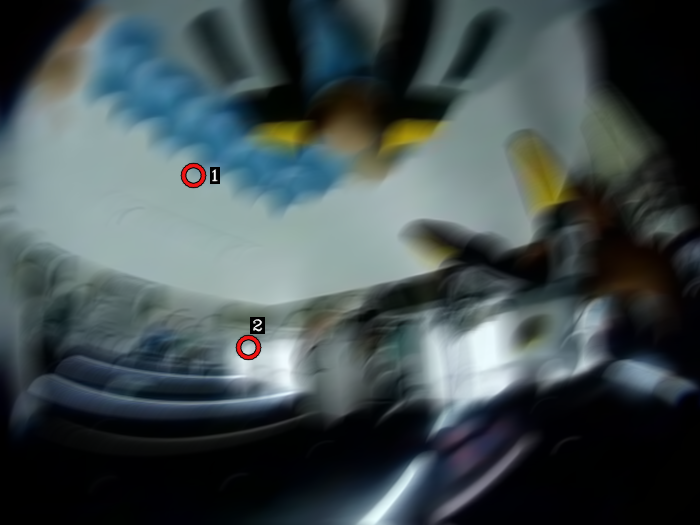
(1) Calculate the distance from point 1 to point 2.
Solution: 585.5 centimeters
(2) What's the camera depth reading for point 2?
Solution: 502.2 centimeters
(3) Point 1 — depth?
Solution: 19.4 centimeters
